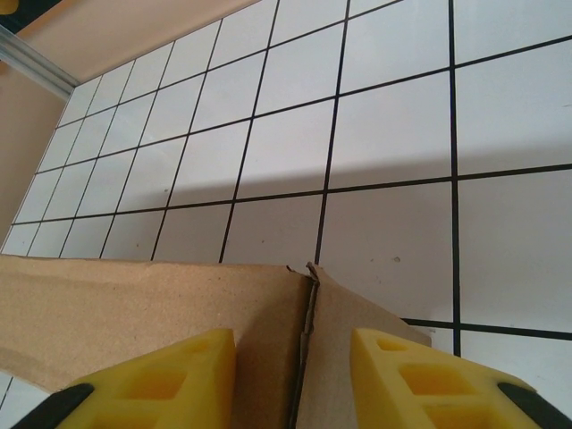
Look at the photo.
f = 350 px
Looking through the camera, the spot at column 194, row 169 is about 0.403 meters away.
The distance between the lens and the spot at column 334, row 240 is 0.276 meters.
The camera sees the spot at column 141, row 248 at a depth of 0.398 meters.
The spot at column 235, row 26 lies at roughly 0.478 meters from the camera.
